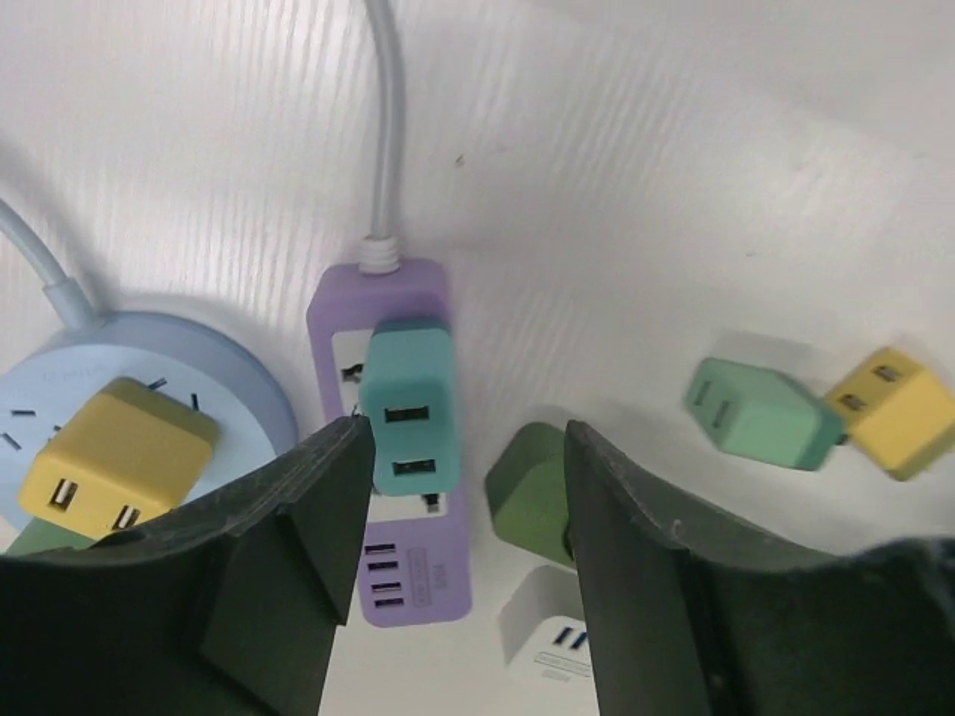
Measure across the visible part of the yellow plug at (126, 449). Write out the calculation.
Real span ≈ 5.0 cm
Edges: (85, 534), (155, 392)
Span in the image = √((155 − 85)² + (534 − 392)²) = 158 px
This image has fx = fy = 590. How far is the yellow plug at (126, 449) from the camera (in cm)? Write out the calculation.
Distance from the camera = focal length × real span / span in the image = 590 × 5.0 / 158 = 18.7 cm
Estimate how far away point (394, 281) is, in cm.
20.2
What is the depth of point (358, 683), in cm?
32.2
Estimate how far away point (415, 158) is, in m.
0.204
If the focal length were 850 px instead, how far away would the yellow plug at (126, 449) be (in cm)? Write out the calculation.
Distance from the camera = focal length × real span / span in the image = 850 × 5.0 / 158 = 26.9 cm
